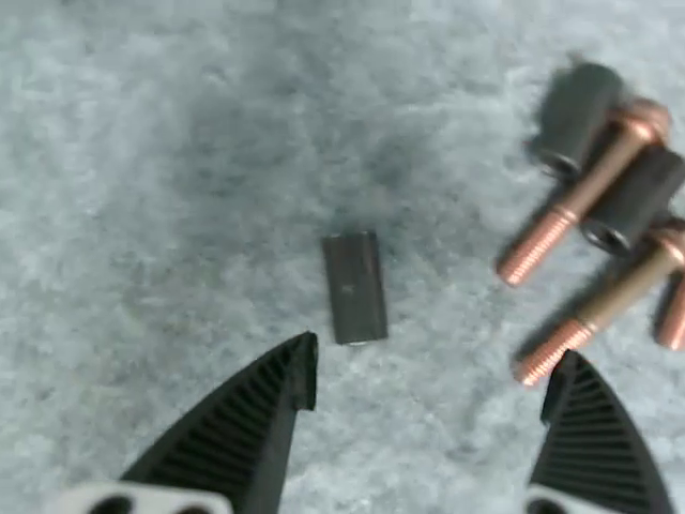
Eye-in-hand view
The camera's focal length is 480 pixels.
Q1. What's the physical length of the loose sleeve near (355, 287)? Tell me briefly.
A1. Maybe 3.3cm.

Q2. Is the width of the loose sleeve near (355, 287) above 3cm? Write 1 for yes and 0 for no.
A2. 0

